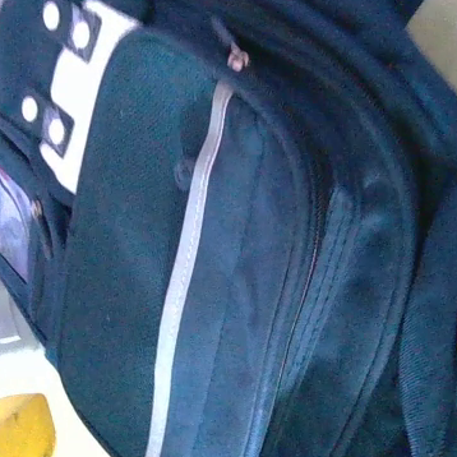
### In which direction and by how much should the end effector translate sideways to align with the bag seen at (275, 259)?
Roughly 0.6 cm right.

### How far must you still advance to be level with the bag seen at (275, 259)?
Roughly 9.1 cm.

